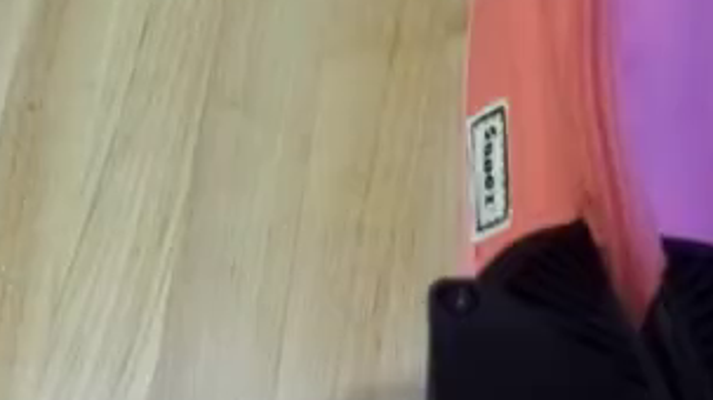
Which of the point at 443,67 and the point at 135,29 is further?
the point at 135,29

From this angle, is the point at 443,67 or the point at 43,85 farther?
the point at 43,85

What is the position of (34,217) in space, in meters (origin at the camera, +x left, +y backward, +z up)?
(0.123, -0.337, -0.007)

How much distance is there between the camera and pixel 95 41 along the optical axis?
35.4cm

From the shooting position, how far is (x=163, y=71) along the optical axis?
338 mm

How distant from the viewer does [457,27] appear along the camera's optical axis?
30.3cm

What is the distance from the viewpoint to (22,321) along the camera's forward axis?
0.324m

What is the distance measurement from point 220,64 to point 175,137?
33mm

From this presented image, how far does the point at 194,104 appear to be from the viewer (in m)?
0.329

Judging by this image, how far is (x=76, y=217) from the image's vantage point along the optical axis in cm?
33.1

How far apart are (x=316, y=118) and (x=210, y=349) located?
0.291 feet

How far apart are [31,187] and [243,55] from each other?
9.8cm

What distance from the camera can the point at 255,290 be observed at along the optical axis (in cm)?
29.8

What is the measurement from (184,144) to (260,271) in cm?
6.1

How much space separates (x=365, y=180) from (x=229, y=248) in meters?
0.054

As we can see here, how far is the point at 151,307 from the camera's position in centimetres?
30.9

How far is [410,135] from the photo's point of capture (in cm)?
29.6

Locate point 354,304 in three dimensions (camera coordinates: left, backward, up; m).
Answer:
(0.000, -0.284, -0.035)

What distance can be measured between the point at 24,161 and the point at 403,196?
15.7cm

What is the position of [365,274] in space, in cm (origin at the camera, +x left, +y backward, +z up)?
(-0.3, -28.7, -2.5)
